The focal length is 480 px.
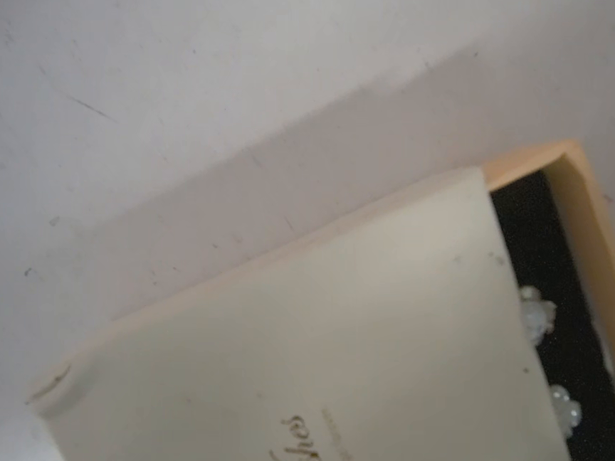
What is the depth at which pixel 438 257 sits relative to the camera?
0.09 meters

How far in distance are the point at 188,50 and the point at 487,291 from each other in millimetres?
82

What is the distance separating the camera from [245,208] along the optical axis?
0.12 metres

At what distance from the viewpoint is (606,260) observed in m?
0.09

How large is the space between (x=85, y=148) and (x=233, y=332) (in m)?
0.06

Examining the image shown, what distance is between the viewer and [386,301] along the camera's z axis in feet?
0.28

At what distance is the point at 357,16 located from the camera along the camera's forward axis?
0.11 m

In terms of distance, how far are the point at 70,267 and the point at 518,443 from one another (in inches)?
4.24

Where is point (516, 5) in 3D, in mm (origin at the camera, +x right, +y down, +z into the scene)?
(47, -48, 112)

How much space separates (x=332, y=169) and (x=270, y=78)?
2.5 centimetres

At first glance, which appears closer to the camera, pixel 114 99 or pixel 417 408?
pixel 417 408

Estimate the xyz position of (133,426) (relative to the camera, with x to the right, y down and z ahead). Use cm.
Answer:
(-3.3, 3.5, 8.9)

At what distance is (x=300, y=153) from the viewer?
116mm

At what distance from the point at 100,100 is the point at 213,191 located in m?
0.03

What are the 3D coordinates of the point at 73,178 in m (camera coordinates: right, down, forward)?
(-0.057, -0.012, 0.116)

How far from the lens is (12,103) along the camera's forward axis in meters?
0.11

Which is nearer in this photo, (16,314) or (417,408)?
(417,408)

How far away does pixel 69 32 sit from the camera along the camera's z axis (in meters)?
0.11

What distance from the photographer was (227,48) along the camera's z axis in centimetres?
11.3

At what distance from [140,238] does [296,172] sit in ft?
0.14

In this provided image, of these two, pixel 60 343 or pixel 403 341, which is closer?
pixel 403 341
